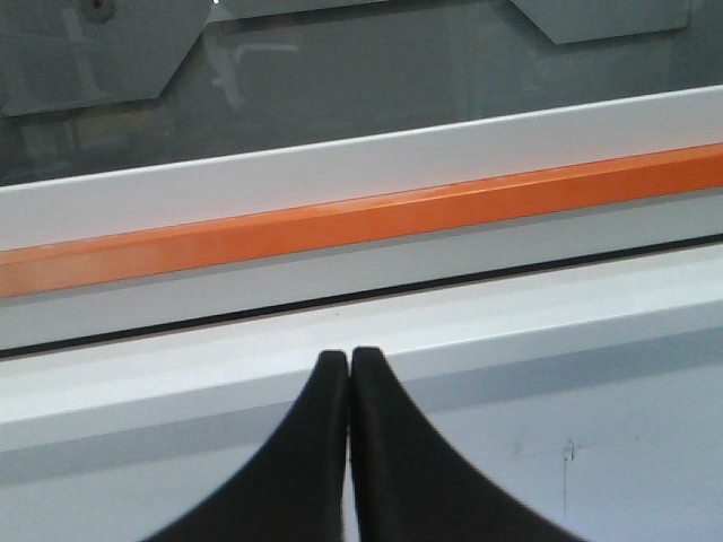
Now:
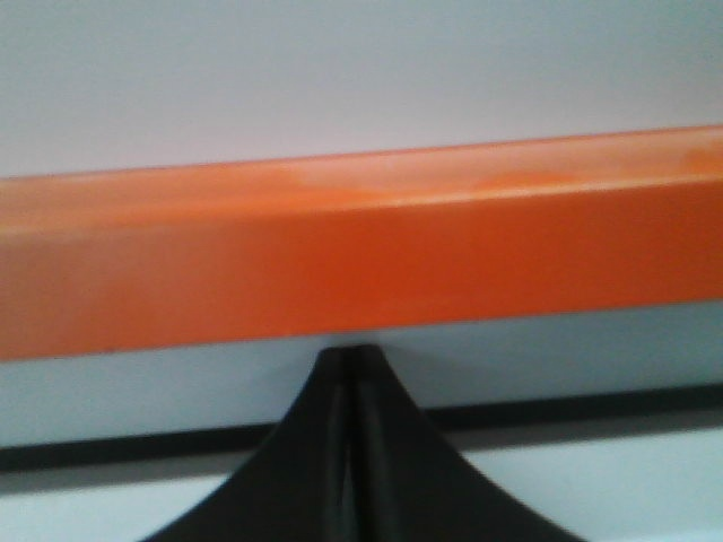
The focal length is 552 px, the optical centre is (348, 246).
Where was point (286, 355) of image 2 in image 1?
[340, 250]
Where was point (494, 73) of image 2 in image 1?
[394, 156]
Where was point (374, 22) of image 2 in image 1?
[360, 146]
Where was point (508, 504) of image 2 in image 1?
on the gripper
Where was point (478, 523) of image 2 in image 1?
on the gripper
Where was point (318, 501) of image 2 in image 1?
on the gripper
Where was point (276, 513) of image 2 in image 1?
on the gripper
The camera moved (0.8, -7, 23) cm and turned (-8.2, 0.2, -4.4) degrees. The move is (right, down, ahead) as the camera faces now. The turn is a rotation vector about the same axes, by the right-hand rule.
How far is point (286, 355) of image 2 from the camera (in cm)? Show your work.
Same point in image 1: (340, 250)
Lens distortion: small
Without the rotation = (340, 250) rotated by (8.2, -0.2, 4.4) degrees = (341, 170)
Shift in y = 170 - 355 = -185 px
Pixels from centre = 170 - 246 = -76 px
Depth = (focal length · move down - pixels from centre · move ahead) / shift = (552 · (-7) - (-76) · 23) / (-185) = (-3864 - (-1748)) / (-185) = -2116 / (-185) = 11.4 cm
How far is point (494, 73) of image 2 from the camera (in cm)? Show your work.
Same point in image 1: (394, 156)
Lens distortion: small
Without the rotation = (394, 156) rotated by (8.2, -0.2, 4.4) degrees = (404, 76)
Shift in x = 404 - 494 = -90 px
Pixels from centre = 404 - 348 = 56 px
Depth = (focal length · move right - pixels from centre · move ahead) / shift = (552 · 0.8 - 56 · 23) / (-90) = (441.6 - 1288) / (-90) = -846.4 / (-90) = 9.4 cm
